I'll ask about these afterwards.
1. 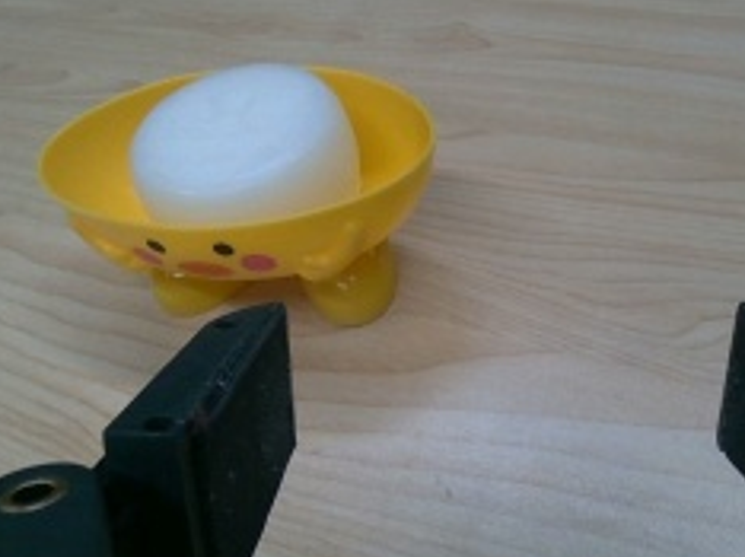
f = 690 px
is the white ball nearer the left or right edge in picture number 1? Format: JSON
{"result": "left"}

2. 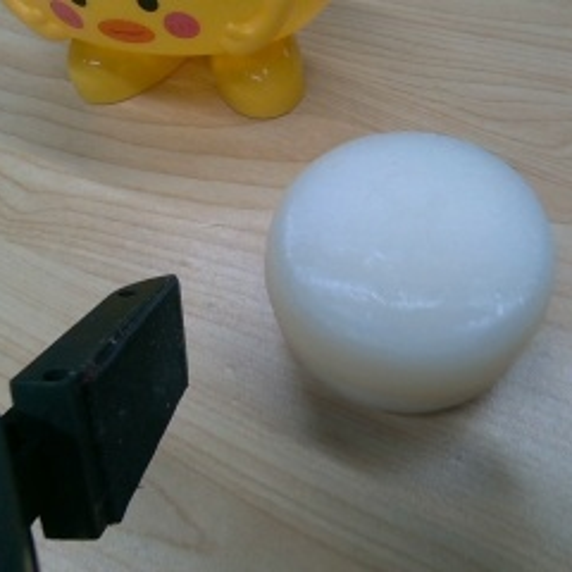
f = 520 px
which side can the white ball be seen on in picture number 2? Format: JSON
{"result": "right"}

